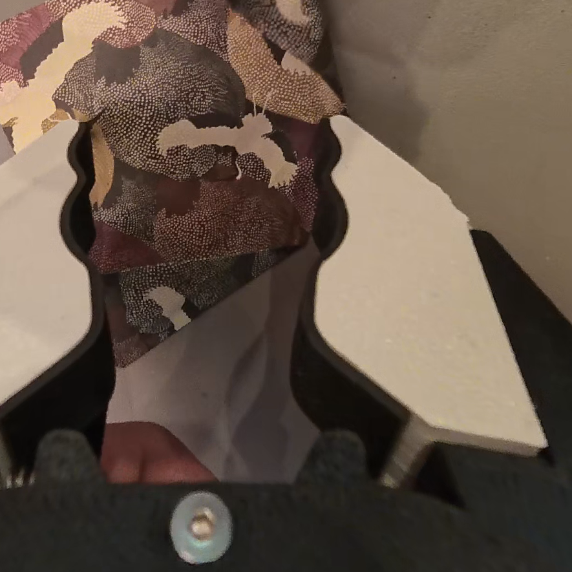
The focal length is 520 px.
[request] Let me know the depth of the patterned paper seen at (x=189, y=102).
[reply] 13.3 centimetres
[request] Which of the surface at (x=558, y=116) and the surface at (x=88, y=307) is the camera farther from?
[reply] The surface at (x=558, y=116)
[request] Is it the surface at (x=493, y=167) or the surface at (x=2, y=90) that's farther from the camera?
[reply] The surface at (x=493, y=167)
[request] For this image, determine the depth of the surface at (x=519, y=85).
[reply] 14.6 centimetres
[request] How far away does the surface at (x=479, y=79) sit from the point where this was shot?
[reply] 14.4 centimetres
[request] How far apart, point to point, are the patterned paper seen at (x=189, y=102) and the surface at (x=493, y=167)?
[reply] 8.8 centimetres
